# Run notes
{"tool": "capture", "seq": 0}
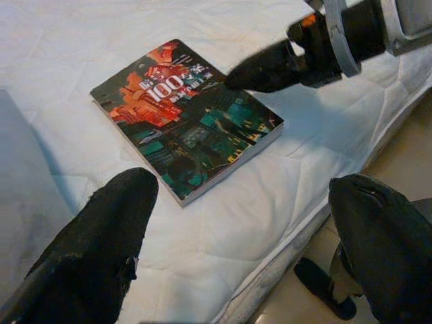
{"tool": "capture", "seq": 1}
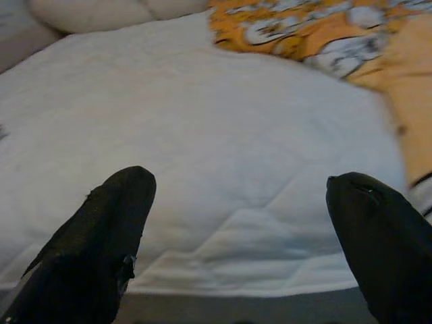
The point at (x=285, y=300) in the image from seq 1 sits 352 millimetres from the camera.
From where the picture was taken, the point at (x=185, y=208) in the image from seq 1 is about 371 millimetres away.
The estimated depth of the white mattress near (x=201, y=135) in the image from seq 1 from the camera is 463 millimetres.
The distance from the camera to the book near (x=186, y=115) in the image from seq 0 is 322 millimetres.
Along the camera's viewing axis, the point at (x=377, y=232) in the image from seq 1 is 72 millimetres out.
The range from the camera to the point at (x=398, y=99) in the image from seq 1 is 398 millimetres.
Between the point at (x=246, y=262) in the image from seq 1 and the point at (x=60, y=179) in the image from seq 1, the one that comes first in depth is the point at (x=246, y=262) in the image from seq 1.
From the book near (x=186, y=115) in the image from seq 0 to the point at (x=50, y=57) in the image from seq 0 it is 262 millimetres.
